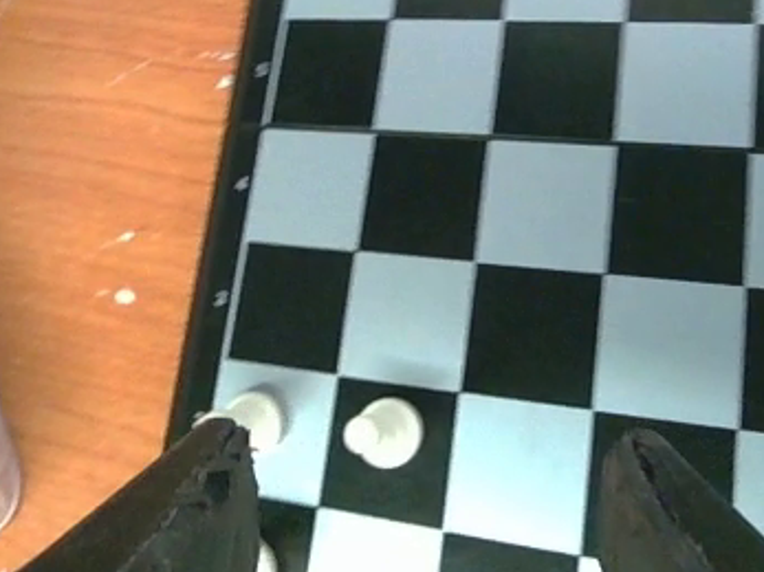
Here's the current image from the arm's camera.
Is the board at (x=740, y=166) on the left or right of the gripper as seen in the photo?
Right
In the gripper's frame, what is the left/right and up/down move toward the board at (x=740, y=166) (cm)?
Right: 7.2 centimetres and down: 2.0 centimetres
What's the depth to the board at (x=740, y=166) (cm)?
Approx. 20.3 centimetres
